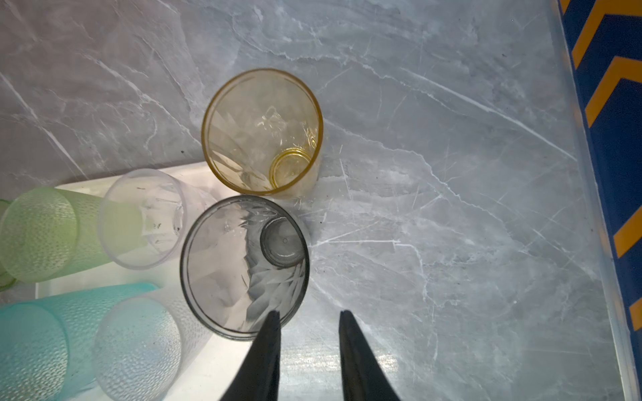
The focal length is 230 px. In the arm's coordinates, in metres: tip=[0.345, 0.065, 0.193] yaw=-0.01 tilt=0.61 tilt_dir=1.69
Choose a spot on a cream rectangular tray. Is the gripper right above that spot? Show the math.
Cream rectangular tray: at (204, 382)
Where the gripper would land: (324, 259)
Error right in the picture: about -0.143 m
Error up in the picture: about -0.132 m
Picture right, in the arm's axes = (cos(yaw), sin(yaw)) = (cos(-0.01), sin(-0.01)) = (1.000, -0.010)
Picture up, in the arm's axes = (-sin(yaw), cos(yaw)) = (0.010, 1.000)
Move = error right * picture right + error up * picture up = -0.143 * (1.000, -0.010) + (-0.132) * (0.010, 1.000) = (-0.144, -0.131) m
Goal = tip + move = (0.345, 0.065) + (-0.144, -0.131) = (0.201, -0.066) m
Distance to move = sqrt((-0.144)^2 + (-0.131)^2) = 0.195 m
Lined up (within 0.02 m)? 0.195 >= 0.02, so no
